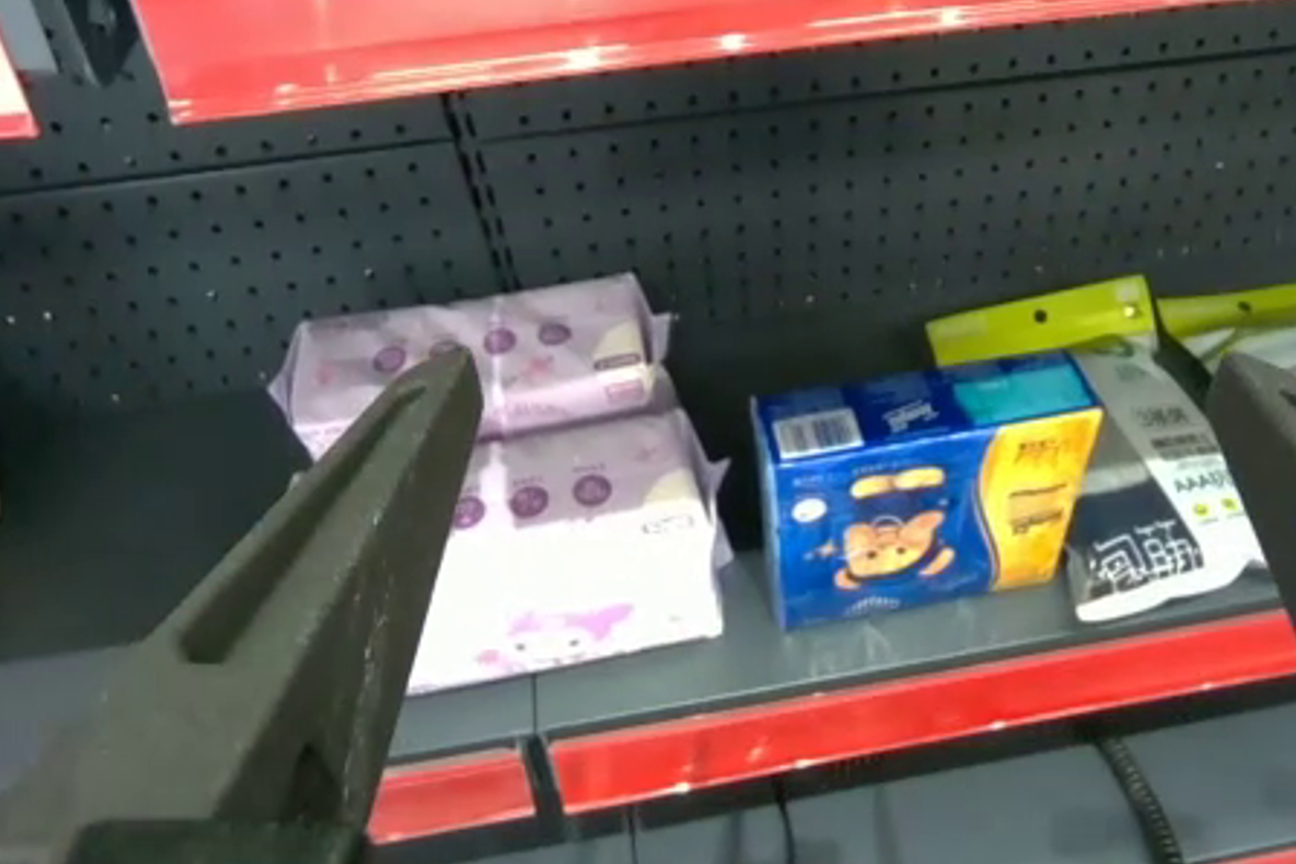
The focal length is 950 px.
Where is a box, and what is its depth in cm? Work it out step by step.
Pixel: (926, 465)
Opposite edges: (767, 514), (1087, 460)
Span in pixels = sqrt((1087 - 767)^2 + (514 - 460)^2) = 325 px
Real span ≈ 16.1 cm
Depth = focal length * real span / span in pixels = 950 * 16.1 / 325 = 47.1 cm
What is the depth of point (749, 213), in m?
0.661
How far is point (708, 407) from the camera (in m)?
0.663
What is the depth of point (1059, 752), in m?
0.900
